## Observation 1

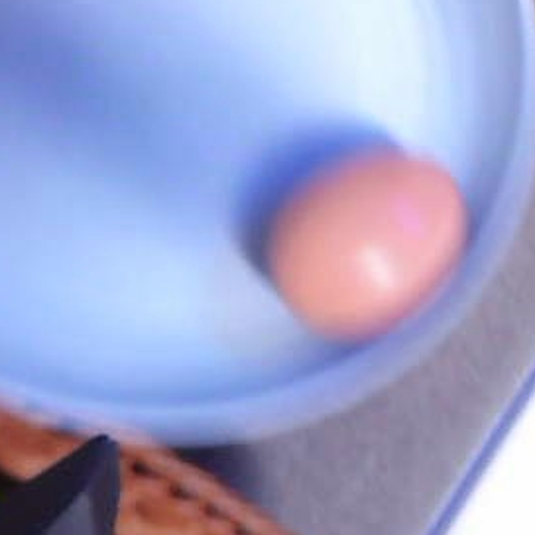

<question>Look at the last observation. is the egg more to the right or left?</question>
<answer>Right</answer>
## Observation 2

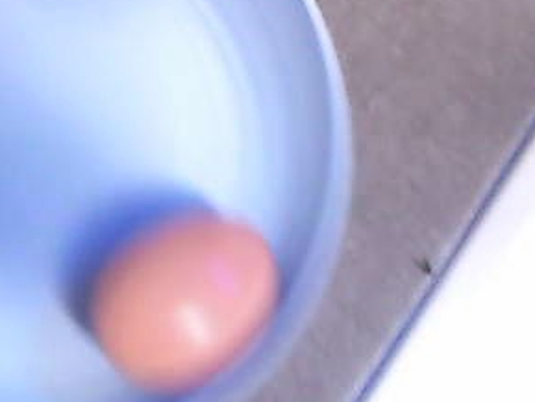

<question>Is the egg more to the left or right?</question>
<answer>Left</answer>
